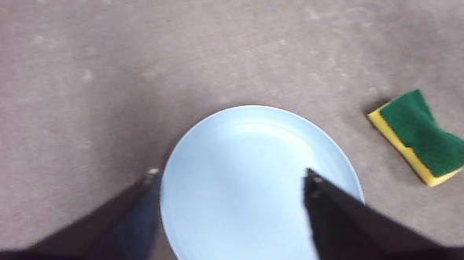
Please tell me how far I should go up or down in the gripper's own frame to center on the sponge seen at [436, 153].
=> The gripper's vertical error to the sponge seen at [436, 153], expressed in its own frame, is 11.2 cm down.
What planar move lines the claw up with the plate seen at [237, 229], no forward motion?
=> Go 0.5 cm to the right and 16.4 cm down.
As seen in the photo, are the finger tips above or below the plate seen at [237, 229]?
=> The finger tips appear above the plate seen at [237, 229] in the photo.
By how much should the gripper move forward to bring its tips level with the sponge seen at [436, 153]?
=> The sponge seen at [436, 153] is 23.7 cm ahead.
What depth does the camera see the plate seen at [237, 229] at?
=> Roughly 35.3 cm from the viewpoint.
